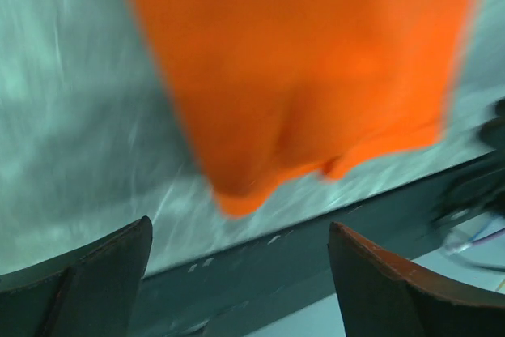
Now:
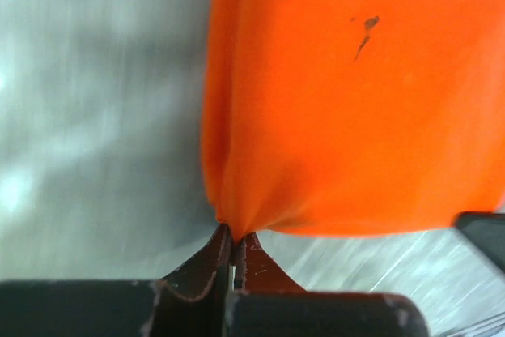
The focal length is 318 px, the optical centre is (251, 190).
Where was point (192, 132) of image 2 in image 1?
moved
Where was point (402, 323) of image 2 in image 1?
on the gripper
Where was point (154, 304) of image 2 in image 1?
on the gripper
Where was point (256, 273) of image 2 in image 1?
on the gripper
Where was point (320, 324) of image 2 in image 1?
on the gripper
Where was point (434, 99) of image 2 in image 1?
out of view
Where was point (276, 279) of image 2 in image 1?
on the gripper
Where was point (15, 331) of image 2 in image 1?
on the gripper
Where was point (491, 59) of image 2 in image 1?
out of view
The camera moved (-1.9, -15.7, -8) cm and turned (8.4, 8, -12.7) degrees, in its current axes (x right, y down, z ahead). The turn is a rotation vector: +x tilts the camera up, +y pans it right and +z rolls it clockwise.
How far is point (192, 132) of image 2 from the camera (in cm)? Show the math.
In image 1: it moved, so can't triangulate
Depth by eye ≈ 11.9 cm
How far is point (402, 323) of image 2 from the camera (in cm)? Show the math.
In image 1: it moves with the camera, so can't triangulate
Depth by eye ≈ 3.1 cm
